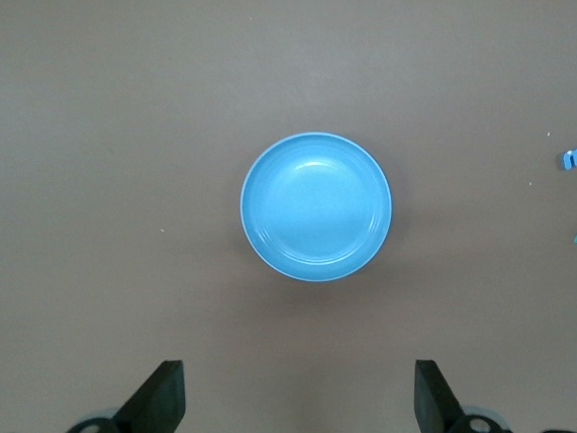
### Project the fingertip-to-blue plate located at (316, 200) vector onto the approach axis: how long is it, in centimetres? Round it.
About 37 cm

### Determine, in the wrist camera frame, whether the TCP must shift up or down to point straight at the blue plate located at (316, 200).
Up

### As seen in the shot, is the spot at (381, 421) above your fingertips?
No

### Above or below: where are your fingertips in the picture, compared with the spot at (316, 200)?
Below

